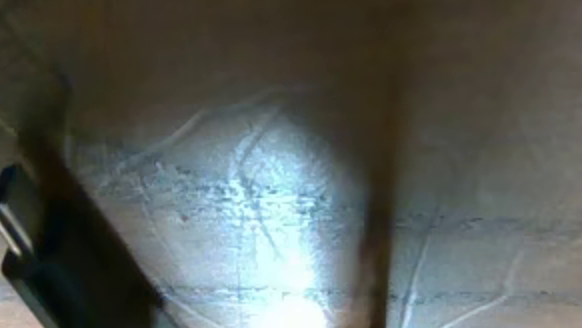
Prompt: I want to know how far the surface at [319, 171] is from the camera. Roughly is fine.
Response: approx. 0.07 m

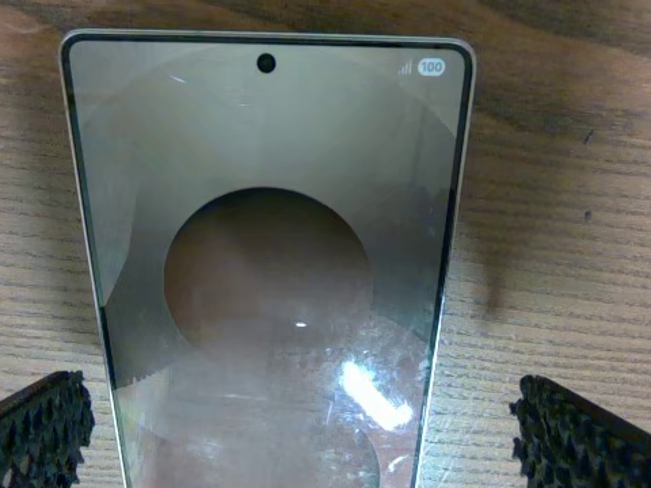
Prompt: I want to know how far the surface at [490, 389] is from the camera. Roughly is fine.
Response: approx. 0.12 m

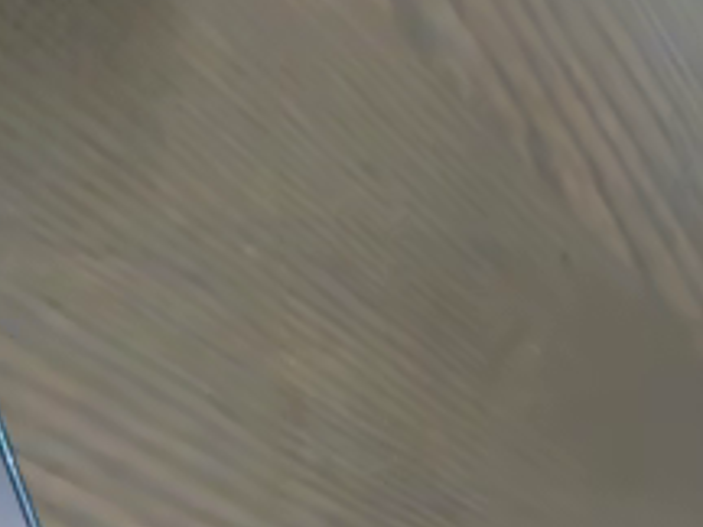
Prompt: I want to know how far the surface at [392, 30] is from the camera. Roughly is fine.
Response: approx. 0.31 m

